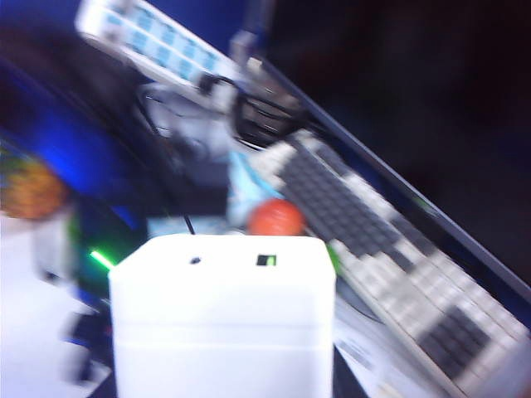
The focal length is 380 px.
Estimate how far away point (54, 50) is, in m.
0.176
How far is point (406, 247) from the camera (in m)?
0.527
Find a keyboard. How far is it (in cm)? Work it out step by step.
Pixel: (458, 331)
Endpoints: (261, 152), (496, 368)
Span in the image = sqrt((496 - 261)^2 + (368 - 152)^2) = 319 px
True span: about 42.6 cm
Distance from the camera = focal length * true span / span in the image = 380 * 42.6 / 319 = 50.7 cm
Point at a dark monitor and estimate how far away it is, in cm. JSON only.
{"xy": [425, 79], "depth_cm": 35.1}
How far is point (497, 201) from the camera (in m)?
0.348
